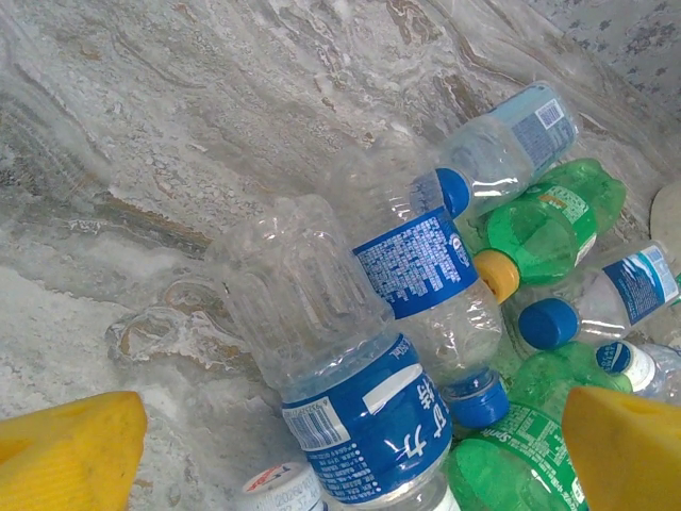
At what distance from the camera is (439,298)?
0.198 meters

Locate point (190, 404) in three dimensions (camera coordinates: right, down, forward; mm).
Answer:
(-68, 65, 182)

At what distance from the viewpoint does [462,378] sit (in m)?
0.210

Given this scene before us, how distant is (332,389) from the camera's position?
15.6cm

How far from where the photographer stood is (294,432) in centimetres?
16.8

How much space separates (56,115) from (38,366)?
0.369ft

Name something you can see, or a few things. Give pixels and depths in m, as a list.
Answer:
- blue label (356,409): 0.154 m

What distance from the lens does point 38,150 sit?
0.183 meters

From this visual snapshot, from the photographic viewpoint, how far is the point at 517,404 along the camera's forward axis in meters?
0.223

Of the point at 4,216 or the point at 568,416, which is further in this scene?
the point at 4,216

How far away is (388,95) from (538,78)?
0.668 ft

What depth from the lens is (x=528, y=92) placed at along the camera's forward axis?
0.292 meters

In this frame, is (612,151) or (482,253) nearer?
(482,253)

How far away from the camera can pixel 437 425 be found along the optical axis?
166 mm

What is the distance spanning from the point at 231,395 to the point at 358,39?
0.834 feet

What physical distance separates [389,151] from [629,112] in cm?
44.1

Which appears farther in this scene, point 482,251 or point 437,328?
point 482,251

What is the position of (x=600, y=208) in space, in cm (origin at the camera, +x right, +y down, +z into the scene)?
(17.4, -3.3, 28.2)
